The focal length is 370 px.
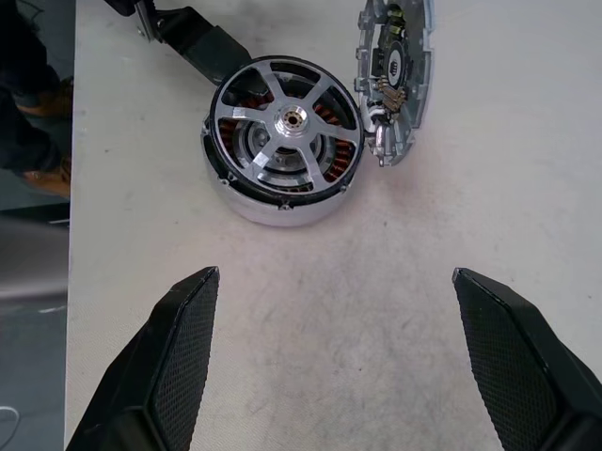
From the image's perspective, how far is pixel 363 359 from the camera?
18.6 centimetres

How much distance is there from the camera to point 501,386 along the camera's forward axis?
0.08 metres

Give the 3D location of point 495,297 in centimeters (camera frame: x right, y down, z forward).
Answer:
(4.6, 1.7, 8.6)

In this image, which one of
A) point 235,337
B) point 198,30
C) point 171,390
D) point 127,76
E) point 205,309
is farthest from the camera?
point 127,76

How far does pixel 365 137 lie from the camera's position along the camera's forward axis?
0.674 feet

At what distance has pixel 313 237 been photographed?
21.4 centimetres

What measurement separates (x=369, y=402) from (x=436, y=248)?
9.6 cm

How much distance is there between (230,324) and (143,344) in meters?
0.12

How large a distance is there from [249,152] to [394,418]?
5.79 inches

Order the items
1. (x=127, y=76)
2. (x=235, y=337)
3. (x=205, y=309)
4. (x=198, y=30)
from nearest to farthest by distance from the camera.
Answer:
(x=205, y=309)
(x=235, y=337)
(x=198, y=30)
(x=127, y=76)

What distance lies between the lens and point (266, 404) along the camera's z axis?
0.563ft

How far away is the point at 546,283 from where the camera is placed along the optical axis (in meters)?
0.22

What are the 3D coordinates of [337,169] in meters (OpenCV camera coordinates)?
(0.020, -0.028, 0.194)

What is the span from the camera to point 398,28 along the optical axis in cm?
16.5

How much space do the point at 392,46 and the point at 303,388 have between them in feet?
0.55

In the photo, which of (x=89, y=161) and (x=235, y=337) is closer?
(x=235, y=337)

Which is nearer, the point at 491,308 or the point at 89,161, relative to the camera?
the point at 491,308

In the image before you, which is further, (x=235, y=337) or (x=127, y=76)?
(x=127, y=76)

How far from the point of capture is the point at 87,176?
0.705 feet

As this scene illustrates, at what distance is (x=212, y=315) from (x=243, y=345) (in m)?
0.09

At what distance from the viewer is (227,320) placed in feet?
0.61

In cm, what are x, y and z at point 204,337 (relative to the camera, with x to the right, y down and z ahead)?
(-2.3, 2.8, 9.1)
